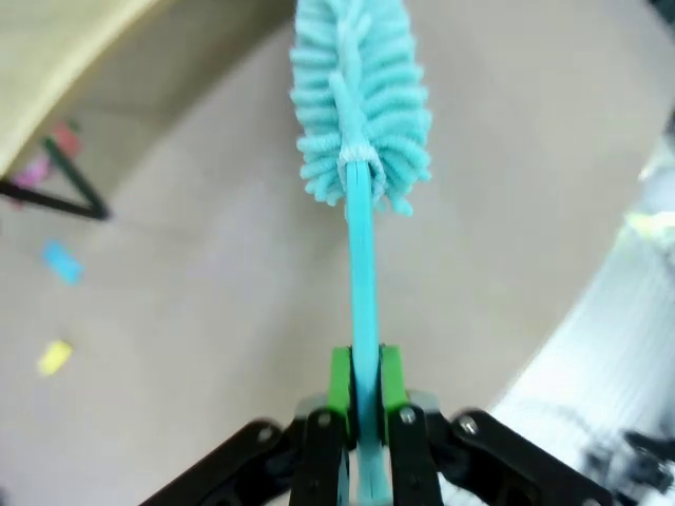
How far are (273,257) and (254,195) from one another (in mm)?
56

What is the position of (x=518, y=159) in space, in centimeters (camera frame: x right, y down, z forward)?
(17.9, -10.1, 35.2)

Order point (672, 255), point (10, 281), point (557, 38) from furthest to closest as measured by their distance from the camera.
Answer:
point (672, 255) → point (557, 38) → point (10, 281)

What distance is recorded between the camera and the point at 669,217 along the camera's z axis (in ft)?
1.603

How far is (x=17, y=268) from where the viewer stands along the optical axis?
0.948 ft

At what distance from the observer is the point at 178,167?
313 mm

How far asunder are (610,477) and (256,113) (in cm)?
83.5

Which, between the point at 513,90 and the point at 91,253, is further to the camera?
the point at 513,90

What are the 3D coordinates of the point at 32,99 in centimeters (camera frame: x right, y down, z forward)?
(-17.1, -8.8, 14.7)

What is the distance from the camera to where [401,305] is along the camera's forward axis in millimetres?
334

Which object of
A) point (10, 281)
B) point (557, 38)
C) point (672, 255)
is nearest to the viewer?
point (10, 281)

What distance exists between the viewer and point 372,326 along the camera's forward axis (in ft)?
0.438

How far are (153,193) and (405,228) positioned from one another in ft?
0.747

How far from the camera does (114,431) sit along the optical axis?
0.982 feet

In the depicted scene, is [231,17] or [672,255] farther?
[672,255]

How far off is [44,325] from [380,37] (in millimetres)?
377

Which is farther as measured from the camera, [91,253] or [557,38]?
[557,38]

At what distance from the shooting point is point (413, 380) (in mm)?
335

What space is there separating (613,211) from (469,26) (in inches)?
10.55

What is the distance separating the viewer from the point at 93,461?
0.967ft

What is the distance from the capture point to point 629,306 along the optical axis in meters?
0.529

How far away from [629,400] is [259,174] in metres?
0.713

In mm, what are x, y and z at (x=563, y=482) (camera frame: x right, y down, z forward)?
(54, 54, 70)
